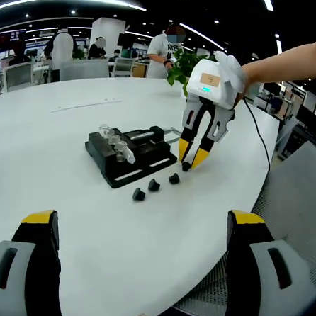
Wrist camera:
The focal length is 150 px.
Q1. Measured from the camera, is the stoppers @ (153, 186) farther than the vise @ (149, 154)? Answer in JSON.
A1. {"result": false}

Q2. Please report the distance between the lens and point (154, 213). (in cm) Answer in JSON.
A2. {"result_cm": 20.3}

Q3. Quick one: depth of point (202, 151), in cm? Answer in JSON.
A3. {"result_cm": 26.0}

Q4. which is deeper point (253, 203) or point (70, 195)
Answer in JSON.
A4. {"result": "point (253, 203)"}

Q5. closer to camera: point (21, 107) or point (127, 47)? Answer in JSON.
A5. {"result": "point (21, 107)"}

Q6. Depth estimate for point (247, 198), please. (in cm) Answer in JSON.
A6. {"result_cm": 26.1}

